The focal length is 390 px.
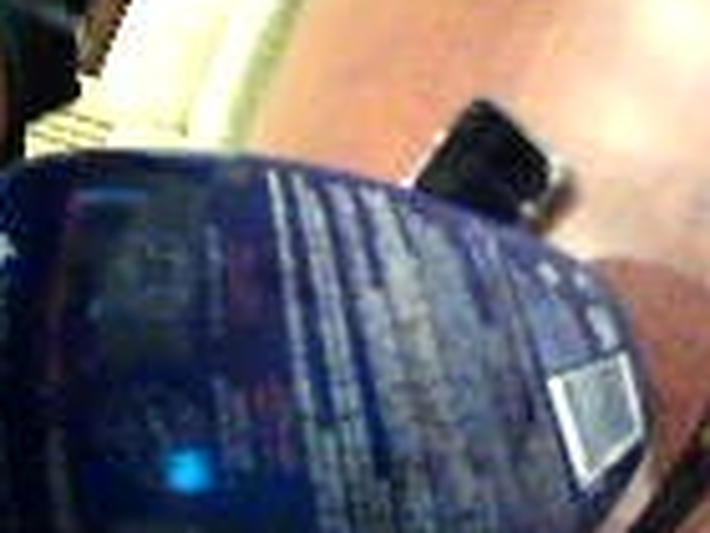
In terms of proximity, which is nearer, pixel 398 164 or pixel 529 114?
pixel 529 114

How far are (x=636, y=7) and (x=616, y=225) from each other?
0.378ft

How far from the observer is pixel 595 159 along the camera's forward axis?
154 mm

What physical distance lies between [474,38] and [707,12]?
6.15 inches

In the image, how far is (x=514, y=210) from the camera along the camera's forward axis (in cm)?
18.1

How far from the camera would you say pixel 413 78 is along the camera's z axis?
0.280 metres

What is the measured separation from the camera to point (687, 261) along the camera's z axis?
0.389 ft

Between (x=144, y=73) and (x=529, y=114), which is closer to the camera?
(x=529, y=114)

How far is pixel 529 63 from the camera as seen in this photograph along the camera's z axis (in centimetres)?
18.8

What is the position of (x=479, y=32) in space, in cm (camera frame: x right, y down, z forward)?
(8.4, -16.0, 22.4)

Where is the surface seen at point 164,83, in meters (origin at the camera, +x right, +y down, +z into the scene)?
(-0.546, -0.481, 0.938)

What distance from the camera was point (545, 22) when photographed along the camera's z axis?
0.585 ft

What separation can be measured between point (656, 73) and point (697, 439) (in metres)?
0.162

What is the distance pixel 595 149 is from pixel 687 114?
0.047 m

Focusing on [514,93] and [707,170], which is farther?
[514,93]

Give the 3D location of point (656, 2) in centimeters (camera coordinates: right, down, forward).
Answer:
(14.6, -12.4, 12.1)

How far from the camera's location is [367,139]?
1.055 feet

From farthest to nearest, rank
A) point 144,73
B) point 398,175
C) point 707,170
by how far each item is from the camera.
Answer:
point 144,73 > point 398,175 > point 707,170

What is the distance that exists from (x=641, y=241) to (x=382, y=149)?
8.29 inches

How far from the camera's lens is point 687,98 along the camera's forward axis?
0.115 meters

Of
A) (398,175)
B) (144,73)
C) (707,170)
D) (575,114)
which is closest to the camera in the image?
(707,170)

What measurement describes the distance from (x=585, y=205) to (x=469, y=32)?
16.1 centimetres

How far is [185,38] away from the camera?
896 mm
